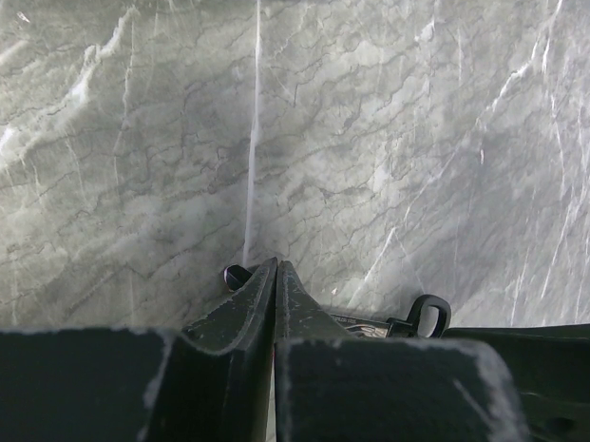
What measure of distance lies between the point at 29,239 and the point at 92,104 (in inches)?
1.75

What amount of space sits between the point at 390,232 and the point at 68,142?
0.146m

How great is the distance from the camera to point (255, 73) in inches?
5.48

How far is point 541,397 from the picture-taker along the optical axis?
0.542ft

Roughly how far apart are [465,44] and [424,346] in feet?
0.710

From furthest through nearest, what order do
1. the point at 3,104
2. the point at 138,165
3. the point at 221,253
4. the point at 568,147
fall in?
the point at 568,147, the point at 221,253, the point at 138,165, the point at 3,104

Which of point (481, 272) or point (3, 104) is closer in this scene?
point (3, 104)

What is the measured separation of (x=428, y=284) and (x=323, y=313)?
14.4cm

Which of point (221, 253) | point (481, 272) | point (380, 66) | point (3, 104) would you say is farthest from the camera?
point (481, 272)

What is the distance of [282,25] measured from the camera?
142mm

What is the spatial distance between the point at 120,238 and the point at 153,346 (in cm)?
10.0

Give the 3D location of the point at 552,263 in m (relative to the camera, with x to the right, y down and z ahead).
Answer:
(0.213, 0.035, 0.306)

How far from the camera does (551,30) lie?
0.249 meters

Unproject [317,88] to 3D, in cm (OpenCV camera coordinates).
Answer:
(1.0, -5.5, 15.5)

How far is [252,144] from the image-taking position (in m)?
0.143

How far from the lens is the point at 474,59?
8.22 inches

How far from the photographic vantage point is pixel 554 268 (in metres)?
0.309

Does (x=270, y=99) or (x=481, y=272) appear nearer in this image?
(x=270, y=99)

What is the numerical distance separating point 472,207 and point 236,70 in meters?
0.168

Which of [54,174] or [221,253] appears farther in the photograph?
[221,253]

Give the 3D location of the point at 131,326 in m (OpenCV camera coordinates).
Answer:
(-0.057, 0.037, 0.128)

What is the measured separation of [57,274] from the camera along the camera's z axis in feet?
0.372

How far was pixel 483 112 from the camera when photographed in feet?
0.725
